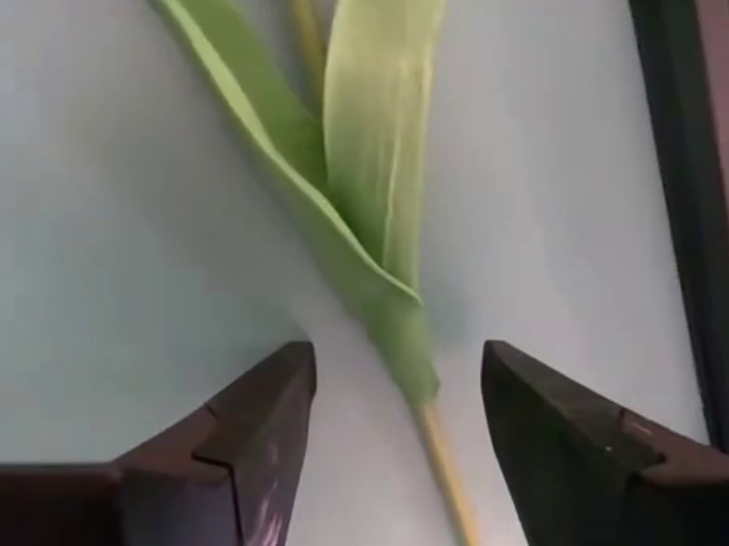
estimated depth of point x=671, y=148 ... 104 mm.
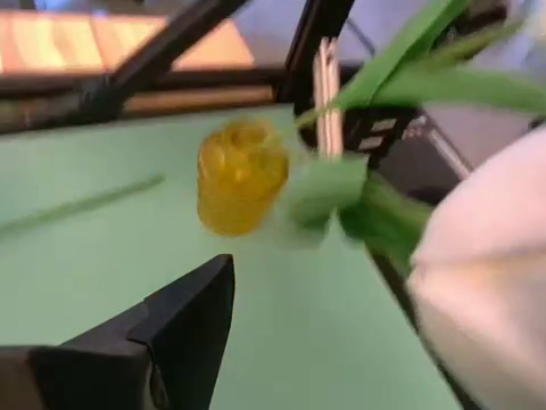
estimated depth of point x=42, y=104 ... 332 mm.
